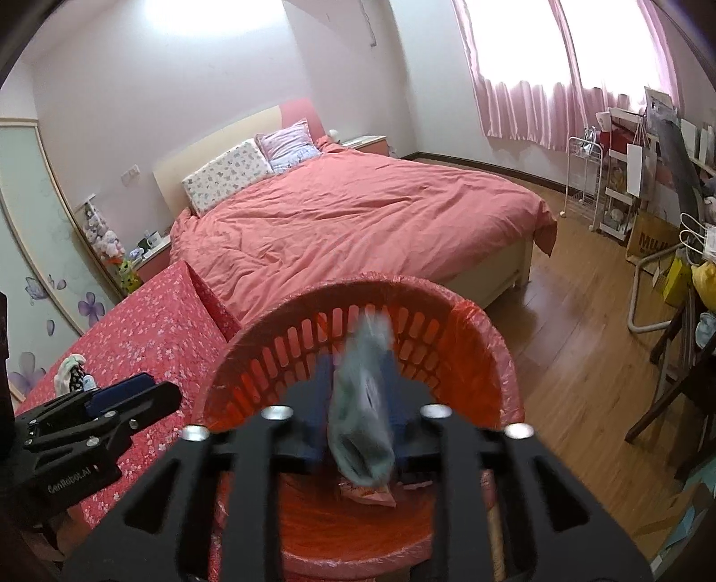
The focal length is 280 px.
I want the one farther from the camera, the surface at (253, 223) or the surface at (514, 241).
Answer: It would be the surface at (253, 223).
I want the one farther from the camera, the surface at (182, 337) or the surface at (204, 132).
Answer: It would be the surface at (204, 132).
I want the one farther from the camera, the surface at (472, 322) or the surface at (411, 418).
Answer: It would be the surface at (472, 322).
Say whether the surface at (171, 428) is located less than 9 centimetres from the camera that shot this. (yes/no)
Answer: No
